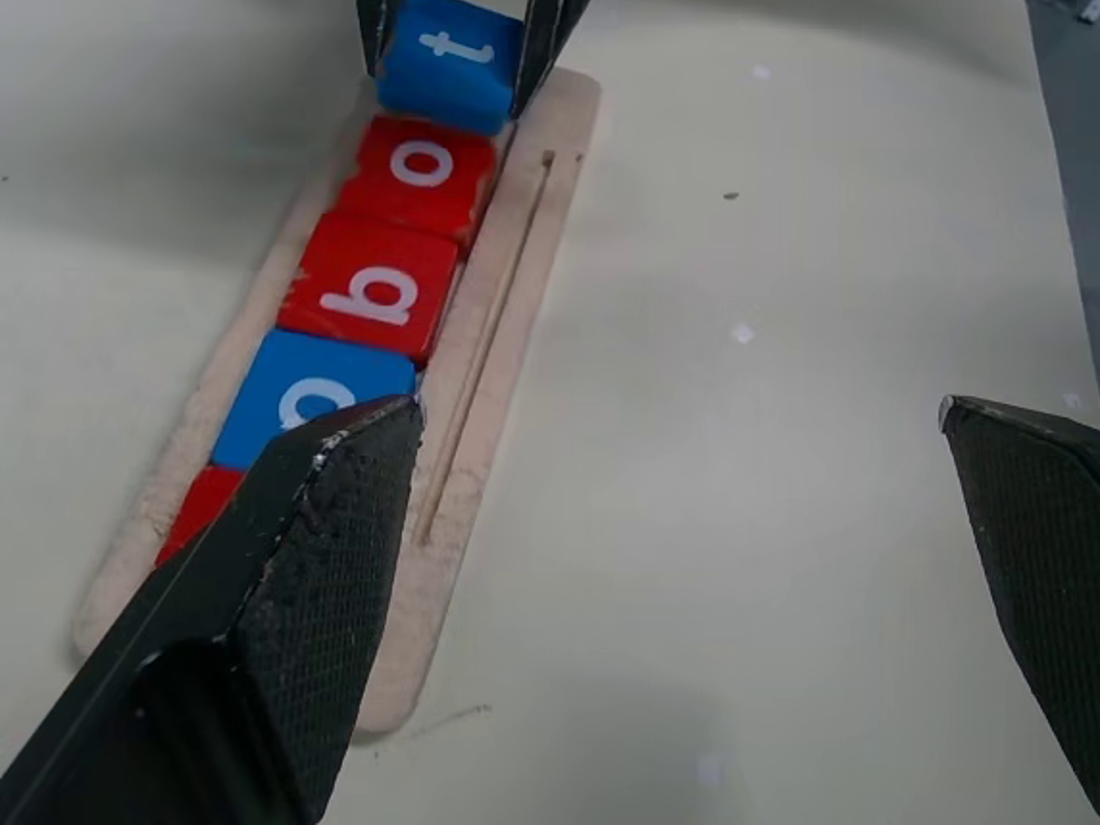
[request] How much is the width of the red tile located at x=370, y=287 in cm?
[reply] 3.1
